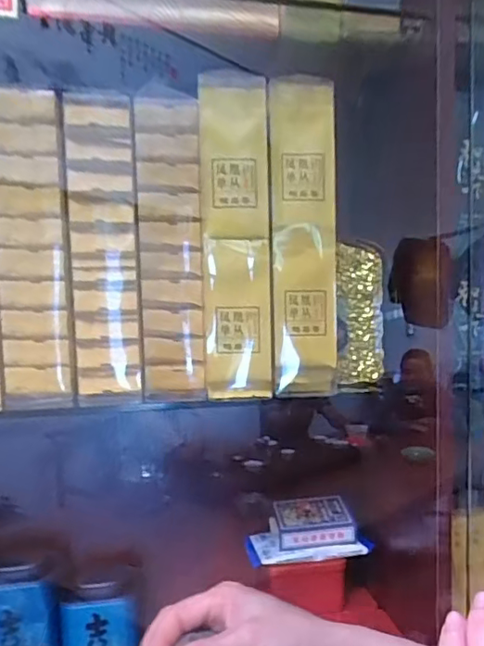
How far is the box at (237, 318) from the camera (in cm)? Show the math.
Opposite edges: (235, 239), (238, 398)
Actual size ≈ 14.5 cm
Size in the image = sqrt((238 - 235)^2 + (398 - 239)^2) = 159 px
Focal length ≈ 570 px
Depth = focal length * actual size / size in the image = 570 * 14.5 / 159 = 52.0 cm
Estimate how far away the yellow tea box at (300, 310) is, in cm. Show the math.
Opposite edges: (305, 223), (305, 395)
Actual size ≈ 15.6 cm
Size in the image = 395 - 223 = 172 px
Depth = focal length * actual size / size in the image = 570 * 15.6 / 172 = 51.7 cm
